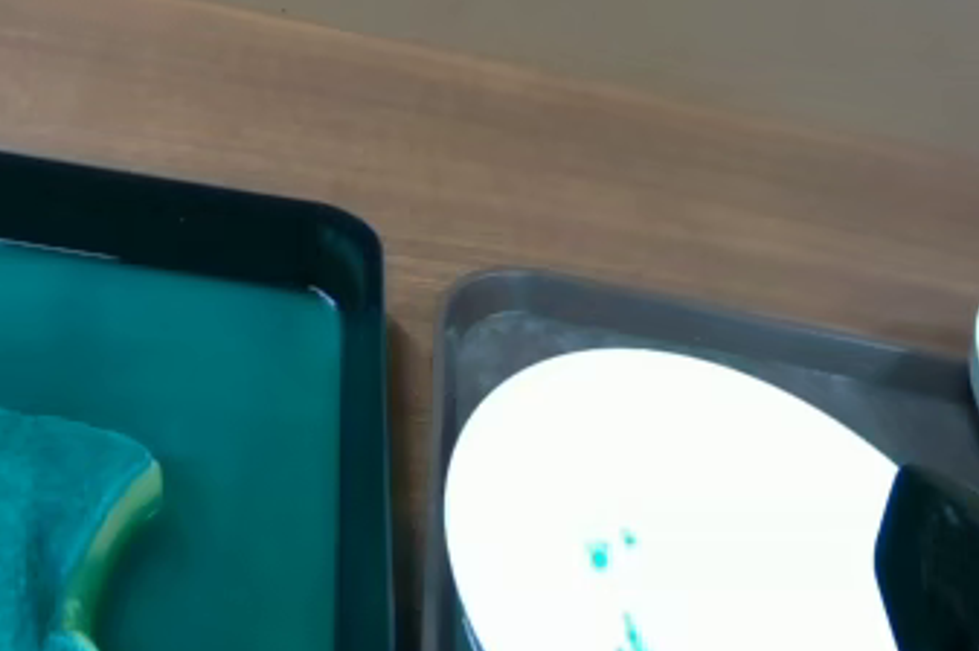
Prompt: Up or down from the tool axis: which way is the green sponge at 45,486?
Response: The gripper should go down.

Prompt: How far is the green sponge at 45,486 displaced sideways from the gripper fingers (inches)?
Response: My estimate is 3.8 inches to the left.

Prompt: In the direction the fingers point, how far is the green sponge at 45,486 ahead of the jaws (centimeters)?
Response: Close to 11.5 centimeters.

